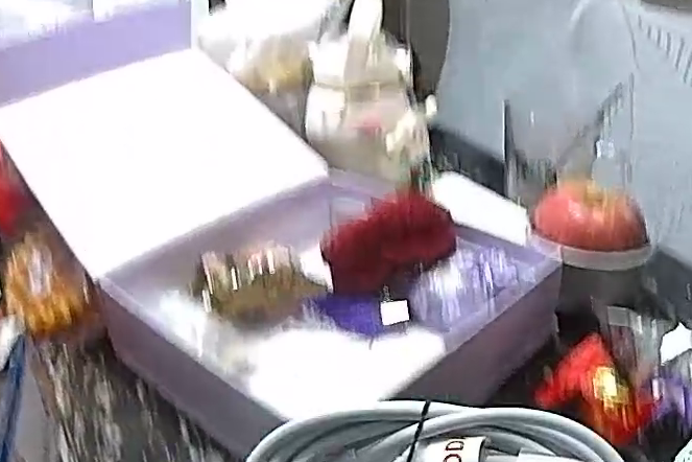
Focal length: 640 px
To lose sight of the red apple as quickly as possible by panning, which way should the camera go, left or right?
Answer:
Left.
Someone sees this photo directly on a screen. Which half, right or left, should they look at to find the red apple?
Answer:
Right.
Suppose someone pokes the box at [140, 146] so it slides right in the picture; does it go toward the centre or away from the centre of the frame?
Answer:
Toward the centre.
